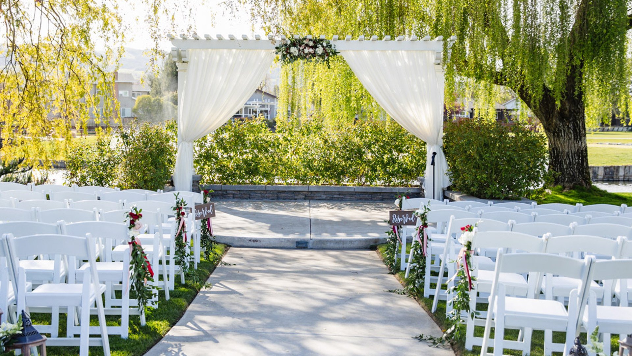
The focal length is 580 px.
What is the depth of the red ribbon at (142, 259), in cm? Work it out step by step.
Endpoints: (131, 236), (146, 280)
True size ≈ 38.1 cm
Apparent size = √((146 − 131)² + (280 − 236)²) = 46 px
Distance from the camera = focal length × true size ÷ apparent size = 580 × 38.1 ÷ 46 = 480.4 cm
